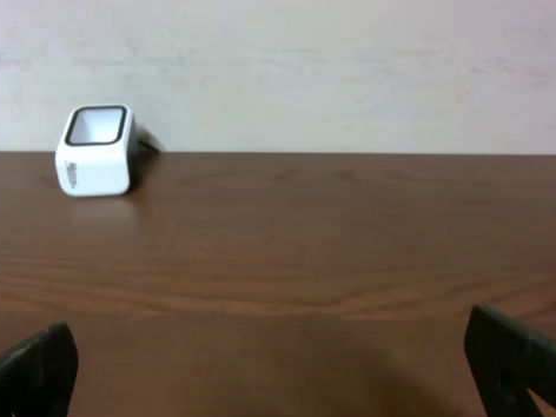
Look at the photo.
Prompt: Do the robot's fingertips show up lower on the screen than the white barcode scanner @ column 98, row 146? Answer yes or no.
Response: Yes.

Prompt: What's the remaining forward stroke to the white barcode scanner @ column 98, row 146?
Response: Around 38.5 centimetres to go.

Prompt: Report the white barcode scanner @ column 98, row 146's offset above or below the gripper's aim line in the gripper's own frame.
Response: Move the gripper 5.2 centimetres down.

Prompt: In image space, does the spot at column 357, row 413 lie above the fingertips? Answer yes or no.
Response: No.

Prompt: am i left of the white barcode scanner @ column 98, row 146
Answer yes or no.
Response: No

